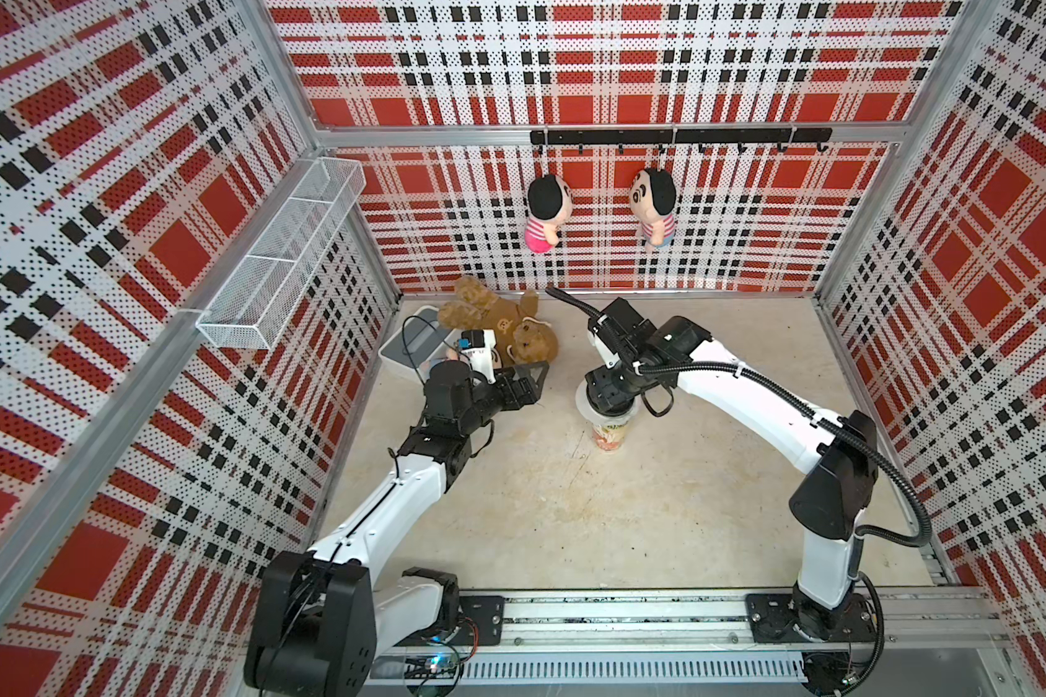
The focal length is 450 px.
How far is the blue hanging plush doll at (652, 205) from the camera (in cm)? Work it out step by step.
Actual size ≈ 15.7 cm
Edge pixels: (652, 167), (652, 243)
Apparent size = 243 − 167 = 76 px
Depth = focal length × actual size / apparent size = 450 × 15.7 / 76 = 93.0 cm
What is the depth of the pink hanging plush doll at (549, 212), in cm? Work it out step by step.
Actual size ≈ 16.7 cm
Edge pixels: (549, 173), (549, 252)
Apparent size = 252 − 173 = 79 px
Depth = focal length × actual size / apparent size = 450 × 16.7 / 79 = 95.1 cm
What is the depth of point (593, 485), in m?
0.90
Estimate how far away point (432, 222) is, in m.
1.11
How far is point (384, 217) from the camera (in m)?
1.08
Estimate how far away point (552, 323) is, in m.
1.08
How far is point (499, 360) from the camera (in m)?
1.02
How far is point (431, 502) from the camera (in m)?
0.58
